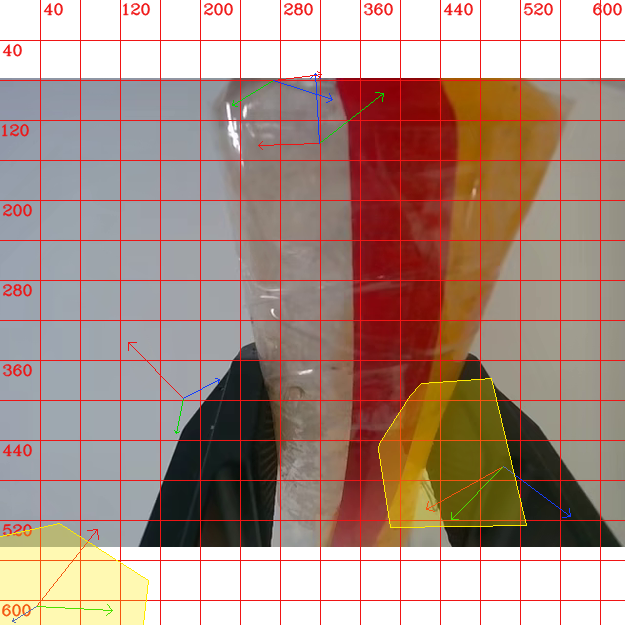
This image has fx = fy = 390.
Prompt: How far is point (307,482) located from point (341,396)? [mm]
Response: 30 mm.

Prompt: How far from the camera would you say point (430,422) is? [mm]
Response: 69 mm.

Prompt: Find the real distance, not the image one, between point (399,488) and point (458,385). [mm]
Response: 28 mm.

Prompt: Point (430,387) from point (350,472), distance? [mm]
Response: 26 mm.

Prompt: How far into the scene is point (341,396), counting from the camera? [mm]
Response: 68 mm.

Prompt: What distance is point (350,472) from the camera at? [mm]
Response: 77 mm.

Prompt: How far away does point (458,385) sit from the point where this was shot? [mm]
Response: 67 mm.

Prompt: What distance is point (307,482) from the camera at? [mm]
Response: 86 mm.

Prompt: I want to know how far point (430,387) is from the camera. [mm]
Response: 65 mm.

